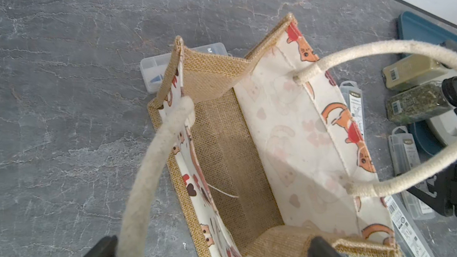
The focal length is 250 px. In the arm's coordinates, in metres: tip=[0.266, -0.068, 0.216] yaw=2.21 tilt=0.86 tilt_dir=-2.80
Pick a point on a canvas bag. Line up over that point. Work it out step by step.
Canvas bag: pixel (271, 142)
Where the gripper would land: (153, 214)
Gap right in the image ≈ 0.138 m
Gap up in the image ≈ 0.080 m
Image right, in the arm's axes = (cos(yaw), sin(yaw)) = (cos(2.21), sin(2.21)) = (-0.597, 0.803)
Image up, in the arm's axes = (-sin(yaw), cos(yaw)) = (-0.803, -0.597)
Move = gap right · image right + gap up · image up = 0.138 · (-0.597, 0.803) + 0.080 · (-0.803, -0.597) = (-0.147, 0.063) m
New position = tip + move = (0.266, -0.068) + (-0.147, 0.063) = (0.119, -0.005) m
Distance to move = √((-0.147)² + 0.063²) = 0.160 m
Lined up to begin with (within 0.02 m)? 0.160 ≥ 0.02, so no
